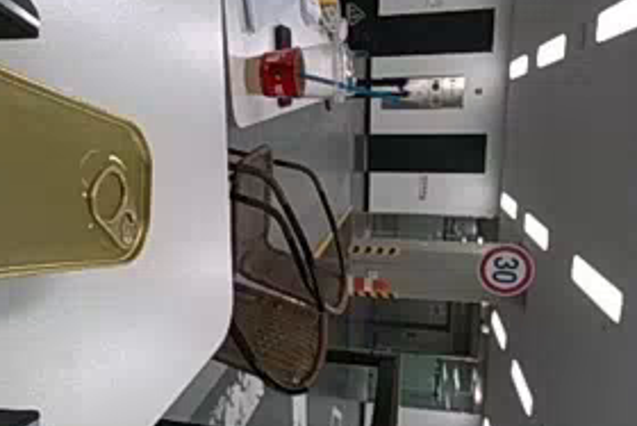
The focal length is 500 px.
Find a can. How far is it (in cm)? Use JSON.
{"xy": [10, 171], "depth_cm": 13.9}
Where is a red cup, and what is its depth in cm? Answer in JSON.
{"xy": [280, 62], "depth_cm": 75.8}
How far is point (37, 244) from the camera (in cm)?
15.0
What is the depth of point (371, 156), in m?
9.54
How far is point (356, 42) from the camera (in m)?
1.68
